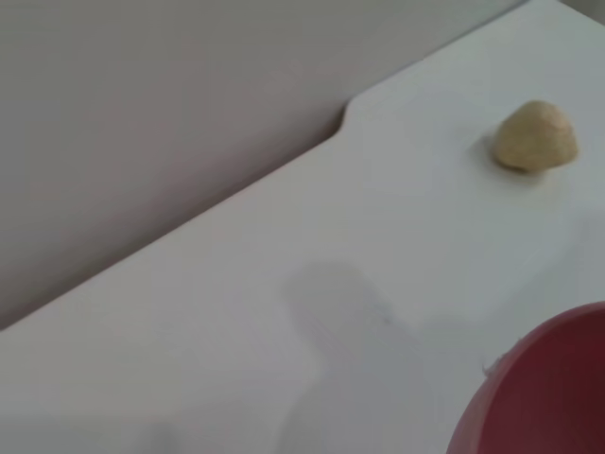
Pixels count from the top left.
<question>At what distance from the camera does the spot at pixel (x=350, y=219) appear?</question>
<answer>About 40.0 cm.</answer>
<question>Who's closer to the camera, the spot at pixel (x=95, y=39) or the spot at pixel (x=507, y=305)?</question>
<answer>The spot at pixel (x=95, y=39) is nearer the lens.</answer>
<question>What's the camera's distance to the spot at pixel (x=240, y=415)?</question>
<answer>Approximately 29.5 cm.</answer>
